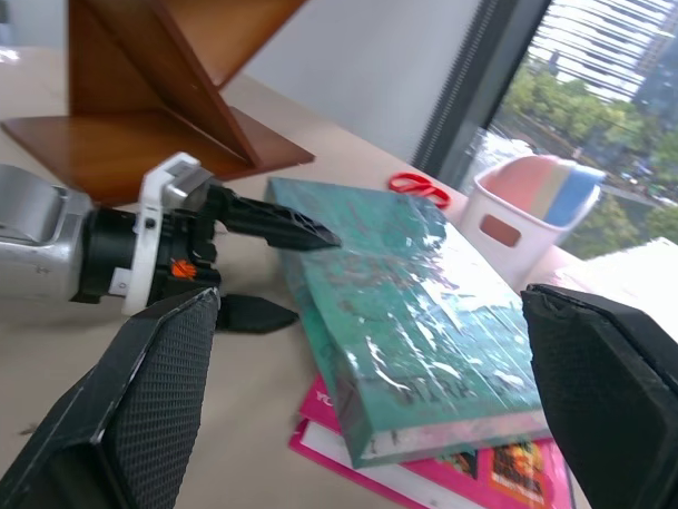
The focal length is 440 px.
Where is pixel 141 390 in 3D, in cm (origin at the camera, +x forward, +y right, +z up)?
(6.4, -2.9, -2.0)

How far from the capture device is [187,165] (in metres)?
0.273

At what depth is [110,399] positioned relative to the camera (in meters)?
0.060

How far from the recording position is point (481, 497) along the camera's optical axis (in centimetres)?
22.4

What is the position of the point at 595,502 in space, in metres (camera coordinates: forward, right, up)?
(0.072, 0.043, -0.041)

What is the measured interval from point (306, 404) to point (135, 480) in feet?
0.590

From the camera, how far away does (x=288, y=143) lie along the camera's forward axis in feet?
1.913

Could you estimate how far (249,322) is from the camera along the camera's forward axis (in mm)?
279

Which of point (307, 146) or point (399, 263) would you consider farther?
point (307, 146)

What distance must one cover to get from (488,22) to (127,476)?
35.17 inches

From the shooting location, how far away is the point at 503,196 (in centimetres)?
46.0

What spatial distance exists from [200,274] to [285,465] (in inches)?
4.40

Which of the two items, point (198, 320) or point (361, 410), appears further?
point (361, 410)

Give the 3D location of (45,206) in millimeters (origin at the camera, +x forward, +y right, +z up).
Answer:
(207, -143, 23)

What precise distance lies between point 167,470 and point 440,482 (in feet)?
0.625

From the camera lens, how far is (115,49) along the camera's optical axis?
0.445 meters

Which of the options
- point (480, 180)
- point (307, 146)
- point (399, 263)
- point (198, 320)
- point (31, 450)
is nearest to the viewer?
point (31, 450)

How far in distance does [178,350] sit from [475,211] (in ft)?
1.319

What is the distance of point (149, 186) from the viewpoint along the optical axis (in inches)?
9.73

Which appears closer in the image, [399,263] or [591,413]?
[591,413]

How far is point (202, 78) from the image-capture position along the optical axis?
1.201 feet

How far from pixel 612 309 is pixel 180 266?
20.9 cm

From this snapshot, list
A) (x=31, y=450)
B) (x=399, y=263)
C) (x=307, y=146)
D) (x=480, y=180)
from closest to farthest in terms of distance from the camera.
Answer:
(x=31, y=450) → (x=399, y=263) → (x=480, y=180) → (x=307, y=146)
